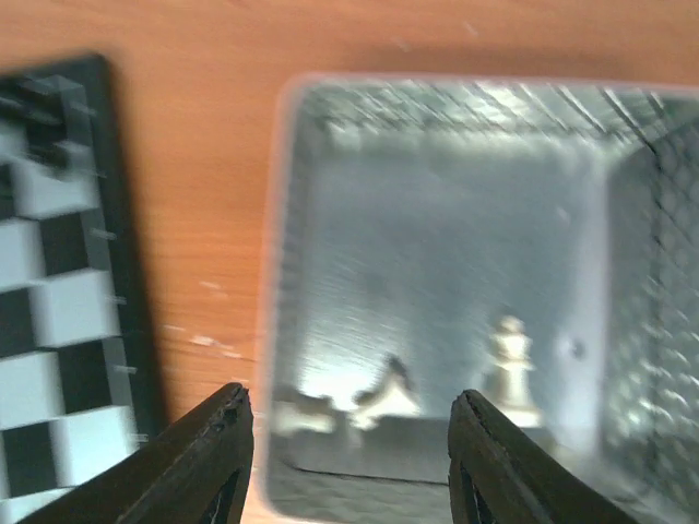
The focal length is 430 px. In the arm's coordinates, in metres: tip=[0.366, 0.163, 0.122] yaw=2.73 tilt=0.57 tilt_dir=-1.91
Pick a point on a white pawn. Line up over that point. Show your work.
White pawn: pixel (513, 399)
Going straight down, the gripper lands at: (368, 347)
Error right in the picture ≈ 0.068 m
Error up in the picture ≈ -0.024 m
Picture right, in the arm's axes = (cos(yaw), sin(yaw)) = (cos(2.73), sin(2.73)) = (-0.916, 0.400)
Picture up, in the arm's axes = (-sin(yaw), cos(yaw)) = (-0.400, -0.916)
Move = error right · picture right + error up · picture up = 0.068 · (-0.916, 0.400) + (-0.024) · (-0.400, -0.916) = (-0.053, 0.049) m
Target = tip + move = (0.366, 0.163) + (-0.053, 0.049) = (0.313, 0.212) m
Distance to move = √((-0.053)² + 0.049²) = 0.072 m
Lined up before the move (within 0.02 m)? 0.072 ≥ 0.02, so no
